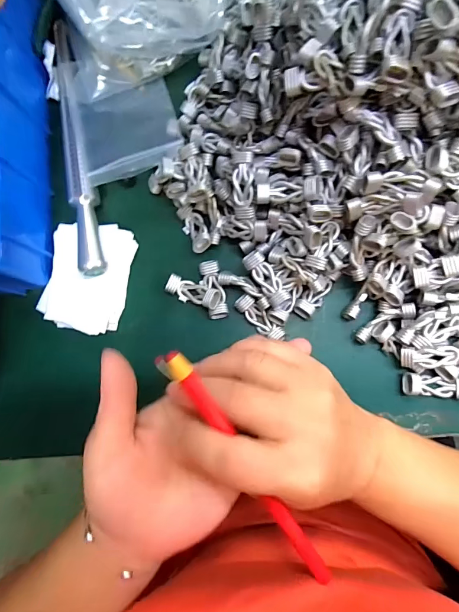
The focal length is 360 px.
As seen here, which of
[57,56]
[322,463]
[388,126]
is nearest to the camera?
[322,463]

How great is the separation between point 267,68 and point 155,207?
13.0cm

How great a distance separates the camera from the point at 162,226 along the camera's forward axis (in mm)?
297

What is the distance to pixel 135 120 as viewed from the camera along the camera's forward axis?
1.028 ft

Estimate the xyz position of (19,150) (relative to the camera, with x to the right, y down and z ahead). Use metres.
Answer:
(-0.153, -0.114, 0.264)

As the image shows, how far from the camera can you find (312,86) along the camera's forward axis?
220 millimetres

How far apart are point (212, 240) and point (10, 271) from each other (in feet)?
0.470

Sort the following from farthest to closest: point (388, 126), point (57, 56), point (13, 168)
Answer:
point (57, 56) > point (13, 168) > point (388, 126)

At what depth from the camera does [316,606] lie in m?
0.202

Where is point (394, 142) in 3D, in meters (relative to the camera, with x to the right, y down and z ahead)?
(0.099, -0.099, 0.218)

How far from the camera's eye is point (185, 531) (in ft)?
0.672

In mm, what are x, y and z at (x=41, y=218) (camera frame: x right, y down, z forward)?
(-151, -70, 290)

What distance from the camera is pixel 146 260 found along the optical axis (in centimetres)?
29.6

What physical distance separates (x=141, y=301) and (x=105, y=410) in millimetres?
117

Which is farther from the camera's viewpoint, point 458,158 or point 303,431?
point 458,158

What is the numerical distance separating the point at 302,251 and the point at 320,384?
0.102 metres

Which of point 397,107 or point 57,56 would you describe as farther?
point 57,56

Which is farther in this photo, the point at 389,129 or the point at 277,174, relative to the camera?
the point at 277,174

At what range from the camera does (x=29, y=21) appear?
293mm

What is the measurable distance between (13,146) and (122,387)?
0.193m

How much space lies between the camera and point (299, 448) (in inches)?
6.74

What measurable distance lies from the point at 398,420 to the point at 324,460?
0.380 ft

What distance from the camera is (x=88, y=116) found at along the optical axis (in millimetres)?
303
